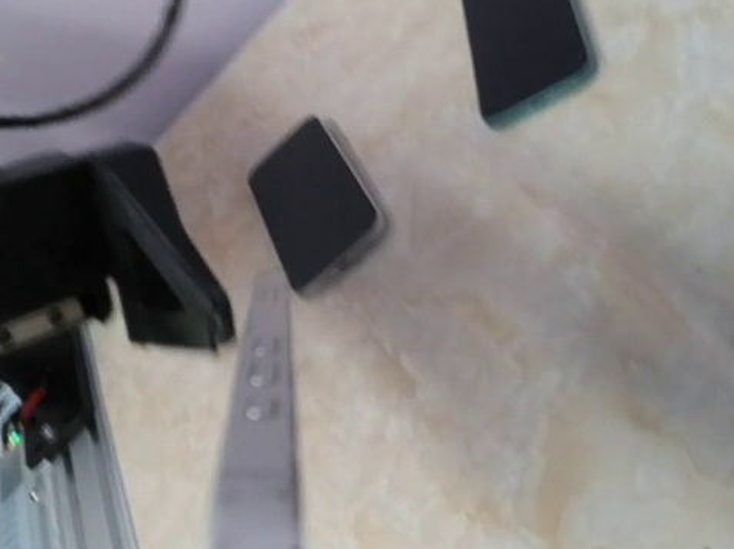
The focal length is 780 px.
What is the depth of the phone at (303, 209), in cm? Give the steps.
True size ≈ 7.6 cm
Edges: (268, 230), (365, 175)
Size in pixels = sqrt((365 - 268)^2 + (230 - 175)^2) = 112 px
Depth = focal length * true size / size in pixels = 780 * 7.6 / 112 = 52.9 cm
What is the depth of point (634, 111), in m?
0.365
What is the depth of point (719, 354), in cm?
26.8
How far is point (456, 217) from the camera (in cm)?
41.4
